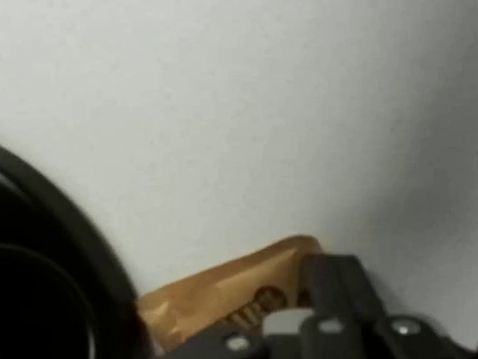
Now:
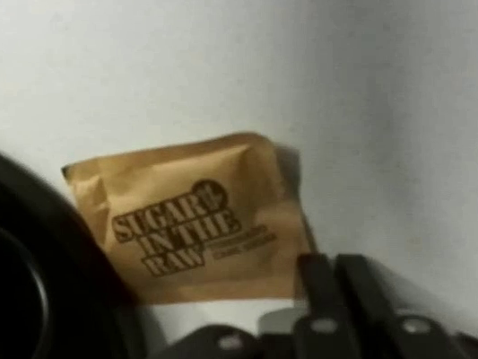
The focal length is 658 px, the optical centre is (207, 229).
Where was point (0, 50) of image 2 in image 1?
[97, 104]
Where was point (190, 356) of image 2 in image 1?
on the gripper
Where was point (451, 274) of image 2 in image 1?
out of view
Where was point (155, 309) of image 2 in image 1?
out of view
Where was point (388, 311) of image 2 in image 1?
on the gripper
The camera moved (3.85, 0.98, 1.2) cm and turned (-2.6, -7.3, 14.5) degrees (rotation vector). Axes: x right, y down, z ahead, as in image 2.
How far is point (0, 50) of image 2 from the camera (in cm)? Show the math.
Same point in image 1: (97, 104)
Lens distortion: small
Without the rotation = (97, 104) rotated by (2.6, 7.3, -14.5) degrees = (149, 96)
Shift in x = 149 - 0 = 149 px
Pixels from centre = 149 - 207 = -58 px
Depth = (focal length * move right - pixels from centre * move ahead) / shift = (658 * 3.85 - (-58) * 1.2) / 149 = (2533.3 - (-69.6)) / 149 = 2602.9 / 149 = 17.5 cm
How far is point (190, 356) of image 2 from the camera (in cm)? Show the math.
Same point in image 1: it moves with the camera, so can't triangulate
Estimated depth ≈ 11.5 cm
